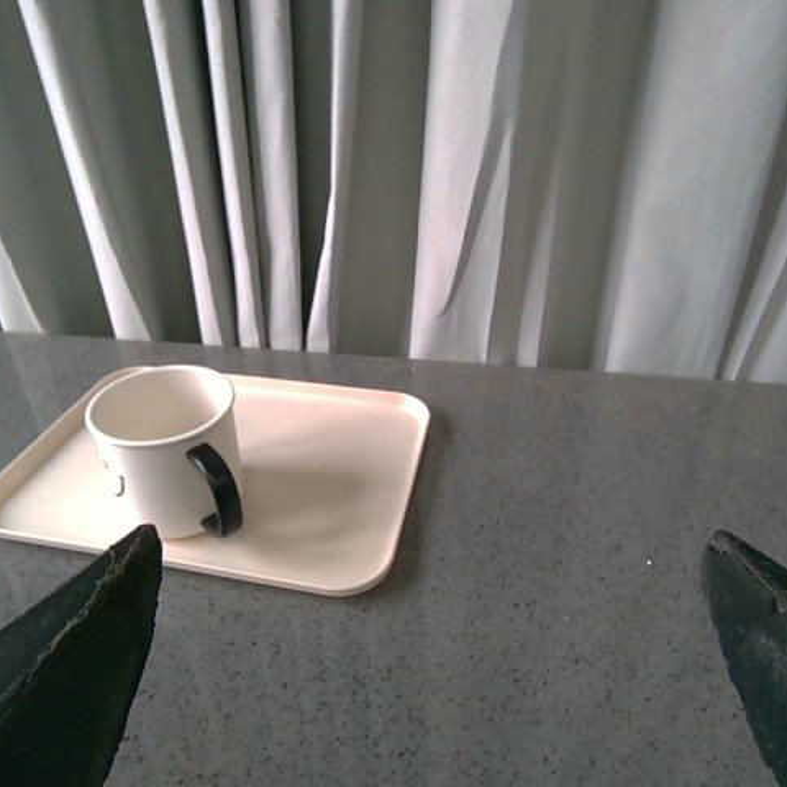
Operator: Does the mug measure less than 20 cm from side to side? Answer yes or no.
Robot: yes
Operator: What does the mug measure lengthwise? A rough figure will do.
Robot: 12 cm
